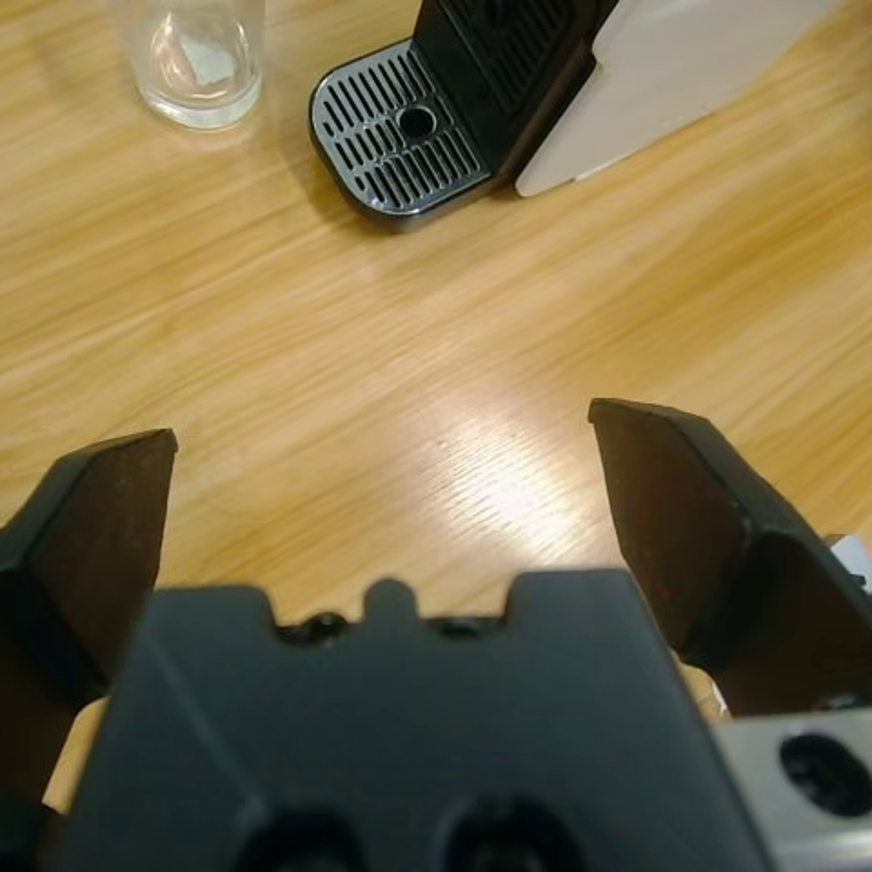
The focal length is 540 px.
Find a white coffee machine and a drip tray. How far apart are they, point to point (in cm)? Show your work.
White coffee machine: at (533, 95), depth ~ 23.3 cm
Drip tray: at (391, 137), depth ~ 27.3 cm
Difference across the image ~ 6.1 cm
Depth difference = 27.3 - 23.3 = 4.0 cm
Straight-line distance = sqrt(difference across the image**2 + depth difference**2) = sqrt(6.1**2 + 4.0**2) = 7.3 cm
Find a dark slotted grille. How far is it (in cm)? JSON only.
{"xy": [513, 35], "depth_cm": 22.5}
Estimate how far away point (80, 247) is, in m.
0.264
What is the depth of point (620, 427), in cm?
10.8
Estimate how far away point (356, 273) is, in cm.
29.0
